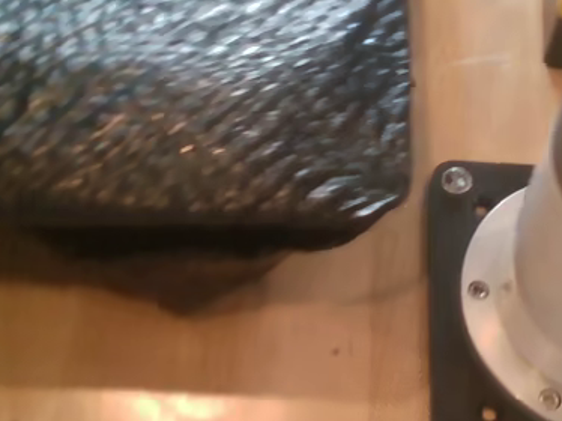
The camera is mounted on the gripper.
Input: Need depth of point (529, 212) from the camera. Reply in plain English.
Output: I'd estimate 33.4 centimeters.
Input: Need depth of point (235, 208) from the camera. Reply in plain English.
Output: I'd estimate 31.9 centimeters.
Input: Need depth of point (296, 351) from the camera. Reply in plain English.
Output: I'd estimate 39.1 centimeters.
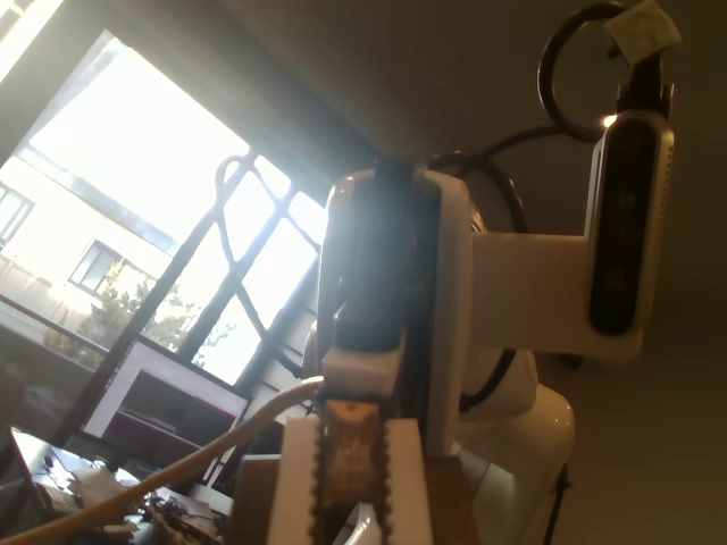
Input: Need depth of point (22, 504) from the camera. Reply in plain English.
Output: I'd estimate 177.0 centimeters.
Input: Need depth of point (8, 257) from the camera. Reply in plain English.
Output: I'd estimate 269.9 centimeters.
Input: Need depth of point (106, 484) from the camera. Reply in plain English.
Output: I'd estimate 185.3 centimeters.
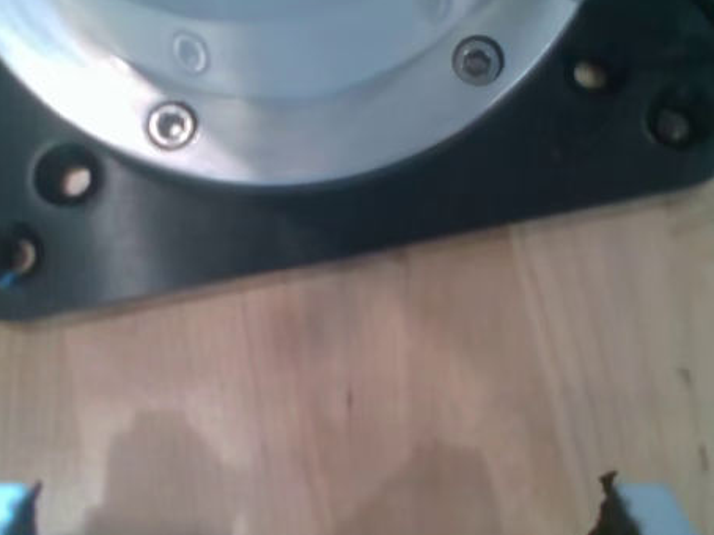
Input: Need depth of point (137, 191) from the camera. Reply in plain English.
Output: I'd estimate 17.4 centimeters.
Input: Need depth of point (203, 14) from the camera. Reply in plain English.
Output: I'd estimate 10.5 centimeters.
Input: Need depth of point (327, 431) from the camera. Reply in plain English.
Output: I'd estimate 17.3 centimeters.
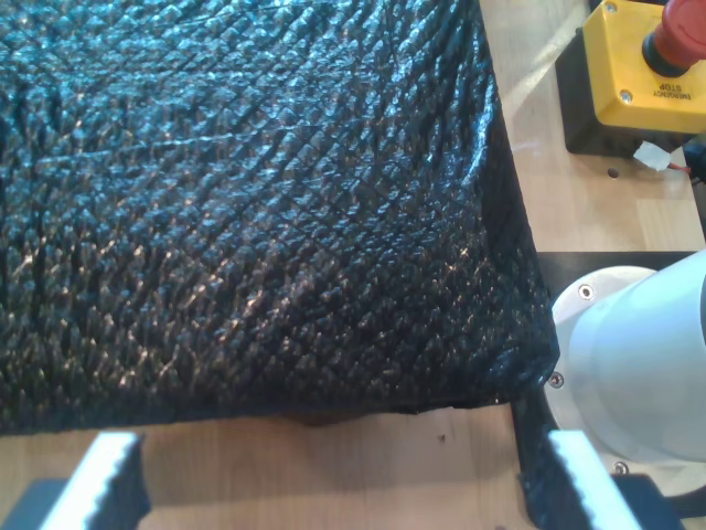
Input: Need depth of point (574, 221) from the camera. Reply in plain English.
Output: I'd estimate 40.1 centimeters.
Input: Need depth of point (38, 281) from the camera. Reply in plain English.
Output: I'd estimate 23.5 centimeters.
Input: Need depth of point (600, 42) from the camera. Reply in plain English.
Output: I'd estimate 38.1 centimeters.
